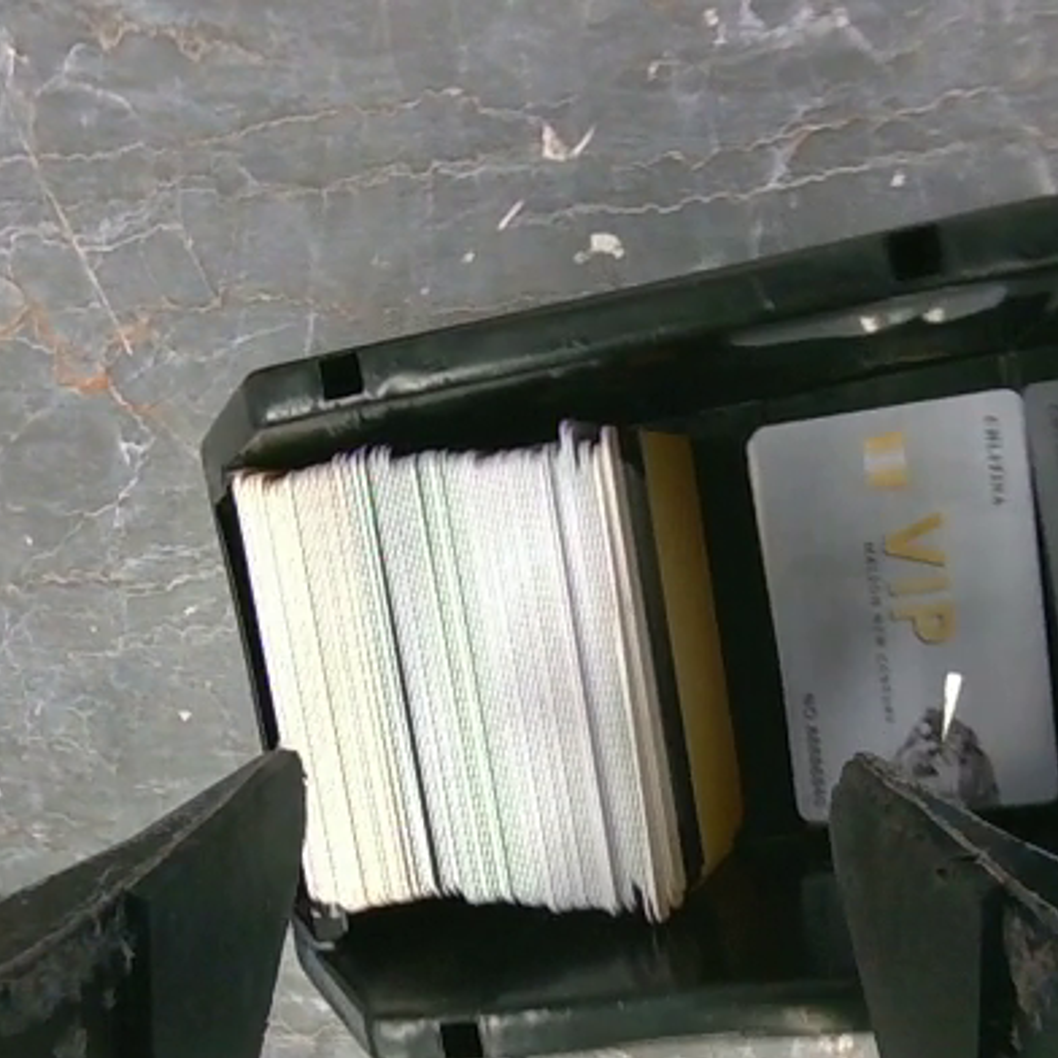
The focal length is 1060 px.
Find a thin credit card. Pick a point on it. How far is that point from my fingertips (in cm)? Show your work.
Where the fingertips would meet: pixel (563, 776), depth: about 14.9 cm
Thin credit card: pixel (897, 527), depth: about 22.0 cm
Forward = object depth - fingertip depth = 22.0 - 14.9 = 7.1 cm
Right of the fingertips: about 6.9 cm
Down from the fingertips: about -4.3 cm
Straight-line distance = sqrt(forward^2 + right^2 + down^2) = sqrt(7.1^2 + 6.9^2 + (-4.3)^2) = 10.8 cm
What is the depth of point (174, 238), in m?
0.258
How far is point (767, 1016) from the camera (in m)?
0.167
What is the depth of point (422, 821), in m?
0.199
